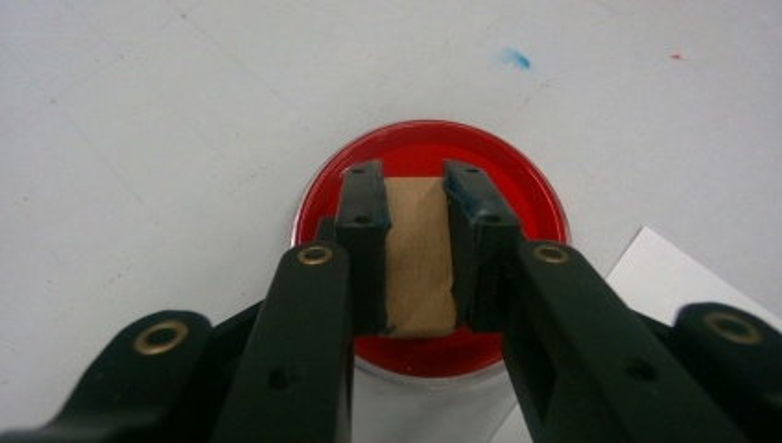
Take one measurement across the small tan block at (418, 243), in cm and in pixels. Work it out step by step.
Real size: about 3.8 cm
Edge pixels: (418, 177), (420, 336)
Apparent size = sqrt((420 - 418)^2 + (336 - 177)^2) = 159 px
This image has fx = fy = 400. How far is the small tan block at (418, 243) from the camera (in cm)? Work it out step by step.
Distance = focal length * real size / apparent size = 400 * 3.8 / 159 = 9.6 cm
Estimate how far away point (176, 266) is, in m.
0.127
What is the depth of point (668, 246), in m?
0.124
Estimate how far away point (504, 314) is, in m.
0.083
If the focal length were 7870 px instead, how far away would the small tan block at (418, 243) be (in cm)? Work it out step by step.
Distance = focal length * real size / apparent size = 7870 * 3.8 / 159 = 188.1 cm
